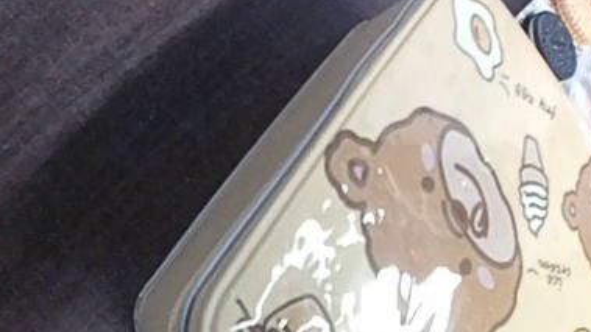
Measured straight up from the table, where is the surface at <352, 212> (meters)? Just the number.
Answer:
0.064
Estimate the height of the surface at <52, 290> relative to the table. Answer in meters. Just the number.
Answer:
0.000
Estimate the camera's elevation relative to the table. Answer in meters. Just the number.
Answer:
0.175
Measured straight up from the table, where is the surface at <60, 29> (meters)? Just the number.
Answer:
0.000
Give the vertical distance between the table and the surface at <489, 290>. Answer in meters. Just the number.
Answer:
0.062
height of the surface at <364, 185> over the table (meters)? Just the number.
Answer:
0.064
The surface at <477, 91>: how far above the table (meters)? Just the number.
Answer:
0.060
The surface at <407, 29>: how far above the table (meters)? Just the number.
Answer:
0.061
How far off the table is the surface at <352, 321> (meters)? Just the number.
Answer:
0.064
